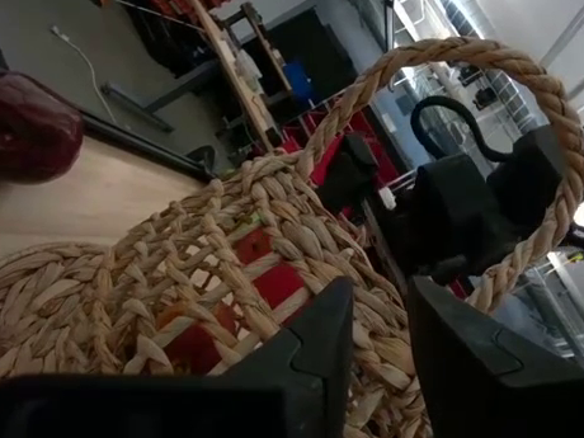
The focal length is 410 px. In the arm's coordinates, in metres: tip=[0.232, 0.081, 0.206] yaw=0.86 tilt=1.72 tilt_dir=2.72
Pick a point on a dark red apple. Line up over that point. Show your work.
Dark red apple: at (9, 126)
Spot straight below the gripper: left of the image
Error right in the image ≈ -0.179 m, ignoring height (the point only appears right of the landing spot because of the viewpoint)
Error up in the image ≈ 0.154 m
Image right, in the arm's axes = (cos(yaw), sin(yaw)) = (cos(0.86), sin(0.86)) = (0.652, 0.758)
Image up, in the arm's axes = (-sin(yaw), cos(yaw)) = (-0.758, 0.652)
Move = error right × image right + error up × image up = -0.179 × (0.652, 0.758) + 0.154 × (-0.758, 0.652) = (-0.233, -0.035) m
New position = tip + move = (0.232, 0.081) + (-0.233, -0.035) = (-0.001, 0.046) m
Distance to move = √((-0.233)² + (-0.035)²) = 0.236 m
Lined up before moving (within 0.02 m)? 0.236 ≥ 0.02, so no
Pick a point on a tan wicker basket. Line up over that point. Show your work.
Tan wicker basket: at (62, 310)
Spot straight below the gripper: left of the image
Error right in the image ≈ -0.058 m, ignoring height (the point only appears right of the landing spot because of the viewpoint)
Error up in the image ≈ 0.161 m
Image right, in the arm's axes = (cos(yaw), sin(yaw)) = (cos(0.86), sin(0.86)) = (0.652, 0.758)
Image up, in the arm's axes = (-sin(yaw), cos(yaw)) = (-0.758, 0.652)
Move = error right × image right + error up × image up = -0.058 × (0.652, 0.758) + 0.161 × (-0.758, 0.652) = (-0.160, 0.061) m
New position = tip + move = (0.232, 0.081) + (-0.160, 0.061) = (0.072, 0.142) m
Distance to move = √((-0.160)² + 0.061²) = 0.171 m
Lined up before moving (within 0.02 m)? 0.171 ≥ 0.02, so no
